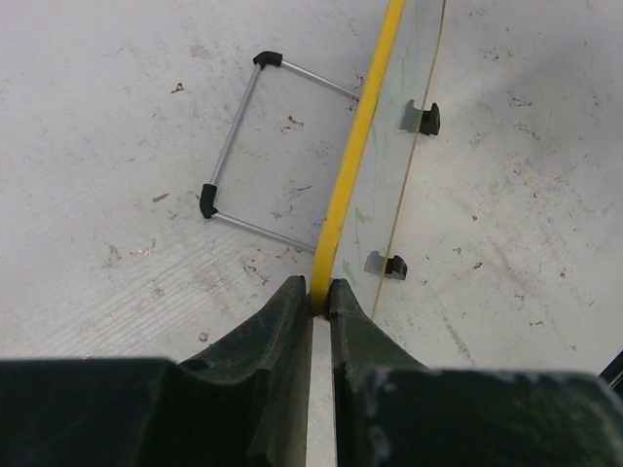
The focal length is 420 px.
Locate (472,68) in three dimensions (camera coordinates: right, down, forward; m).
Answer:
(0.164, -0.168, 0.420)

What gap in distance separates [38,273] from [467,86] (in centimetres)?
40.3

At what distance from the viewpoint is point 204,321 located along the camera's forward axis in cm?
31.5

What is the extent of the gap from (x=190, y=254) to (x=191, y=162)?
2.84 inches

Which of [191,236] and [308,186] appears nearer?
[191,236]

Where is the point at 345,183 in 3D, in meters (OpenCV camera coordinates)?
(0.011, -0.016, 0.132)

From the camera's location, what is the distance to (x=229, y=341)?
8.9 cm

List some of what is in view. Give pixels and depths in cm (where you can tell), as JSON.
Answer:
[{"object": "table", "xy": [70, 195], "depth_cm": 31.0}, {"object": "thin wire stand", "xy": [231, 141]}]

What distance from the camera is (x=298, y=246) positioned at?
341 mm

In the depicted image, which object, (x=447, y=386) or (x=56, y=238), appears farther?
(x=56, y=238)

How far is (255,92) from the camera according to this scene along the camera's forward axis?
359mm

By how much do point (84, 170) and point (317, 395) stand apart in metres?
0.326

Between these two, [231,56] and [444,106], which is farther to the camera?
[444,106]

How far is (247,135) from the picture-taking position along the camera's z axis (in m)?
0.350

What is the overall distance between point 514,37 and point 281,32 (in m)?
0.255

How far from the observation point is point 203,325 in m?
0.314

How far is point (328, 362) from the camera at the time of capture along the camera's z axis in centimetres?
7.5

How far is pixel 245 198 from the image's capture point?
0.339 m
